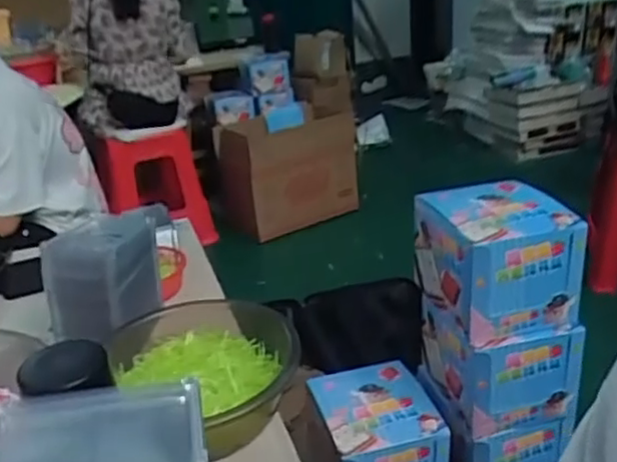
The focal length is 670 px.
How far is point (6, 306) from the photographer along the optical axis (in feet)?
3.26

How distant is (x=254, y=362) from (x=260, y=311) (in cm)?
8.3

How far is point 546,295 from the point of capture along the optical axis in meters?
0.81

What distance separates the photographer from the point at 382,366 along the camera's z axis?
0.98m

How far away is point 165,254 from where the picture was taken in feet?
3.42

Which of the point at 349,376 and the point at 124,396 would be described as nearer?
the point at 124,396

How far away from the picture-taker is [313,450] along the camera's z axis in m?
1.21

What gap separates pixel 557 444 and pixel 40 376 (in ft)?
2.24

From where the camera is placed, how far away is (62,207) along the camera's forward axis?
1.82 meters

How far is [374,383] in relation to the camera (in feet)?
3.11

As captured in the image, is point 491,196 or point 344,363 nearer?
point 491,196

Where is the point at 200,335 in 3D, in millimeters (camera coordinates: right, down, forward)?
(-127, 123, 786)

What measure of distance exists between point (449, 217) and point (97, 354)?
1.550 ft

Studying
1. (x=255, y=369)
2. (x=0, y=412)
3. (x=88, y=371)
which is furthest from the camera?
(x=255, y=369)

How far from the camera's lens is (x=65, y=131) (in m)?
1.84

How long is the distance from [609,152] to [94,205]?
185.4 centimetres

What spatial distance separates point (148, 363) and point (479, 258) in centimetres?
39.2

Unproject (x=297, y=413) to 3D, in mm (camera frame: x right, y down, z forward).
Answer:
(-20, 341, 1243)

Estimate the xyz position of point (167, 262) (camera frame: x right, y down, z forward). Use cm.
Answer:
(-22.0, 4.9, 104.5)

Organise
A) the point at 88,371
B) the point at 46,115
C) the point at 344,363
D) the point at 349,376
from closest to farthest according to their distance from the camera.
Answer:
the point at 88,371, the point at 349,376, the point at 46,115, the point at 344,363

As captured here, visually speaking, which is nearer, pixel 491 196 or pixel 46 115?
pixel 491 196

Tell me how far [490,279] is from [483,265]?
21mm

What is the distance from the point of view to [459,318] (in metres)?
0.81
